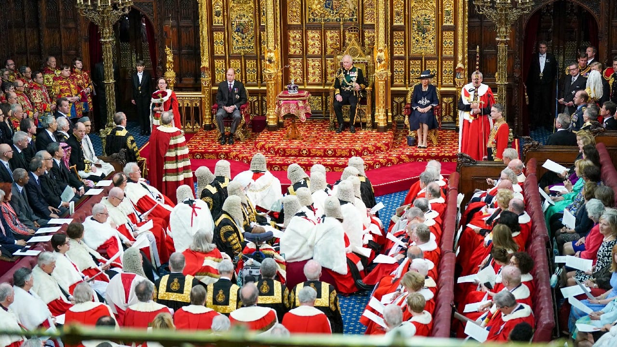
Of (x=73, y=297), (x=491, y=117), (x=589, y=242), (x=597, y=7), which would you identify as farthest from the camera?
(x=597, y=7)

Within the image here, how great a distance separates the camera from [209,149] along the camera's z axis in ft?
49.9

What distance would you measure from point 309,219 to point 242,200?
1199 millimetres

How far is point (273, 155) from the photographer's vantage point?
1491cm

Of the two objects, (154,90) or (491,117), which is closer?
(491,117)

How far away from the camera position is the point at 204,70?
54.7ft

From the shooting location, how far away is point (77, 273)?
8078 millimetres

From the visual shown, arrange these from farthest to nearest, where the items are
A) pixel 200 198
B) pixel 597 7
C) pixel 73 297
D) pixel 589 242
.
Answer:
pixel 597 7, pixel 200 198, pixel 589 242, pixel 73 297

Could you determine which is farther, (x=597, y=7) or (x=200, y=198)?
(x=597, y=7)

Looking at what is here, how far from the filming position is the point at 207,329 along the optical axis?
6.36 meters

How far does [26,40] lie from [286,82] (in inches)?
230

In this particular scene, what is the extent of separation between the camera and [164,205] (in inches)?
436

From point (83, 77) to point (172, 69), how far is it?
1913mm

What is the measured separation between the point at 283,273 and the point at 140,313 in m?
2.63

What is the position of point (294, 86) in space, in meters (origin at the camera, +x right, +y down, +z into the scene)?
(-0.28, -1.69, 15.69)

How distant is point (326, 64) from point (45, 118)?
20.1 feet

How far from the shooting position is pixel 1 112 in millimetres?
12648

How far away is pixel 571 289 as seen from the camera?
7293 mm

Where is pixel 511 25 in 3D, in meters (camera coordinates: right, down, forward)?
(4.04, -2.96, 16.03)

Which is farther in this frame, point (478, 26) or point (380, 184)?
point (478, 26)

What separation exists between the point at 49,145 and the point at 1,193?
187cm

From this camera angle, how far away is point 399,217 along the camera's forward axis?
33.8ft

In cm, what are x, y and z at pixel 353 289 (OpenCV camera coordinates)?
(53, 138, 954)
